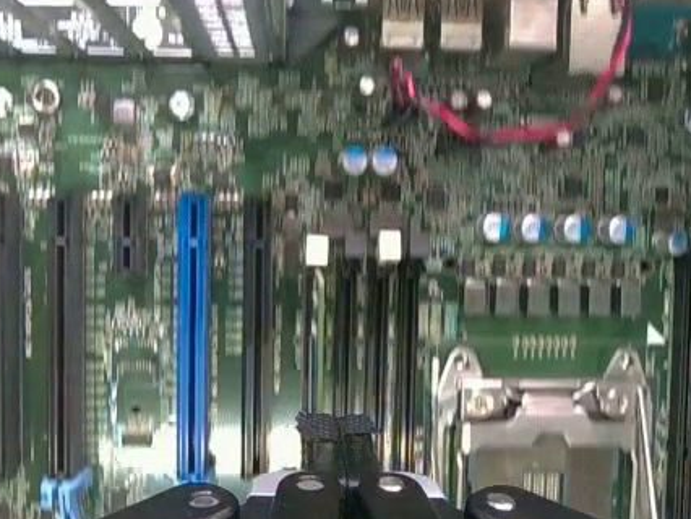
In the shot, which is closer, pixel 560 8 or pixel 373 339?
pixel 560 8

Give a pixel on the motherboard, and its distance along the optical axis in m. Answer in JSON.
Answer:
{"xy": [117, 325], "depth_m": 0.205}

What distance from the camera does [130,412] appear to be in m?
0.207

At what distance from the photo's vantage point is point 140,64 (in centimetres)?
19.9

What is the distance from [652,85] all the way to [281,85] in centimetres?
12.3

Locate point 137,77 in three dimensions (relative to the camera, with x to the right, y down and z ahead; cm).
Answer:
(-6.7, -5.9, 20.0)

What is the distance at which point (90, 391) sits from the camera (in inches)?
8.09

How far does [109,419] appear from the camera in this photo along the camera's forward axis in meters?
0.207

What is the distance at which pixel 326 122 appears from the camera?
206 mm

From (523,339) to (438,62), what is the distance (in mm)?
96

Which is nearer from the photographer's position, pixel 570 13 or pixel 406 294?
pixel 570 13

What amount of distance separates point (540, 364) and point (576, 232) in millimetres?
46

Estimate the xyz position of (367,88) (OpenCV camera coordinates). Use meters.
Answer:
(0.007, -0.052, 0.194)

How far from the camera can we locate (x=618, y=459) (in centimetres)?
22.1

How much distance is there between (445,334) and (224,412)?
0.252 feet

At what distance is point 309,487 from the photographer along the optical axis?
10.9 cm

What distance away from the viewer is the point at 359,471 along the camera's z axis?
0.126 meters

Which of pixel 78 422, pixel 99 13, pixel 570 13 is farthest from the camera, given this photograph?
pixel 78 422
